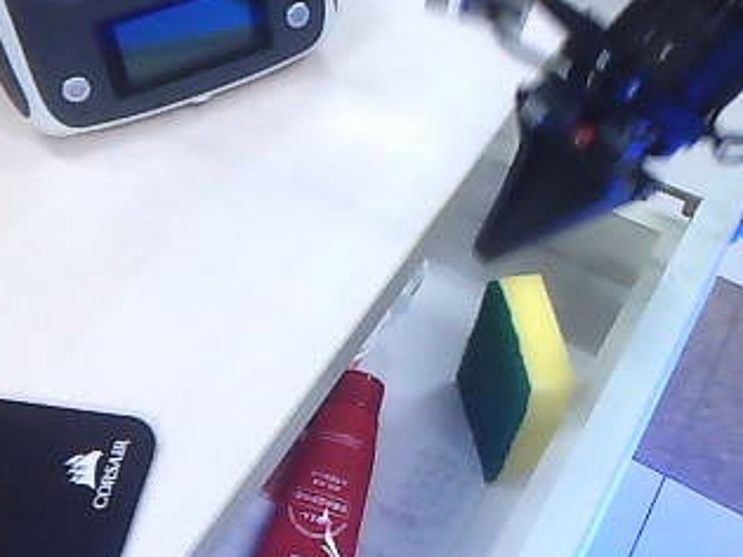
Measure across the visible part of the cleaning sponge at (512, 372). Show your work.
Physical size ≈ 9.2 cm
Edges: (488, 290), (539, 459)
Apparent size = √((539 - 488)² + (459 - 290)²) = 177 px
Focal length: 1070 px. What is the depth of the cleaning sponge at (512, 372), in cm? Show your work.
Depth = focal length · physical size / apparent size = 1070 · 9.2 / 177 = 55.6 cm
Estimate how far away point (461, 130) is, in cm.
55.9
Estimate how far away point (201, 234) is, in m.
0.51
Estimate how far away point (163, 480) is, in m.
0.43
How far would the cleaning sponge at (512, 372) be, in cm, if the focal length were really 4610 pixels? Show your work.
Depth = focal length · physical size / apparent size = 4610 · 9.2 / 177 = 239.6 cm
